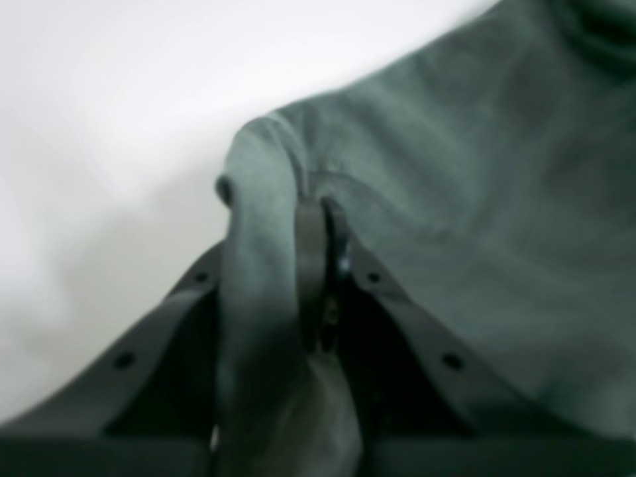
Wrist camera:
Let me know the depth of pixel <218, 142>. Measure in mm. The estimated depth of pixel <218, 142> from the camera is 197 mm.
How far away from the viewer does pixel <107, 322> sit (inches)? Pixel <107, 322> sits 6.9 in from the camera.
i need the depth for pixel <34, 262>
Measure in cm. In camera coordinates, pixel <34, 262> has a depth of 18.7 cm.
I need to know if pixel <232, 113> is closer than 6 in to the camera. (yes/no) no
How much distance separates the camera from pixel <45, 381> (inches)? Pixel <45, 381> sits 6.7 in from the camera.
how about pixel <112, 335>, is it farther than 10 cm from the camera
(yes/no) yes
